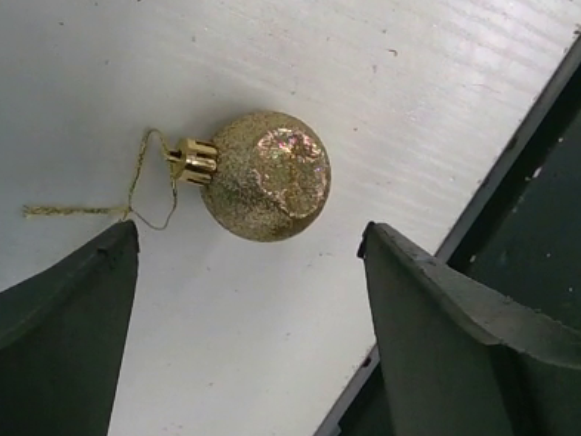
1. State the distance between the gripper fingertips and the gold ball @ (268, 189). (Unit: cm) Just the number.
1.4
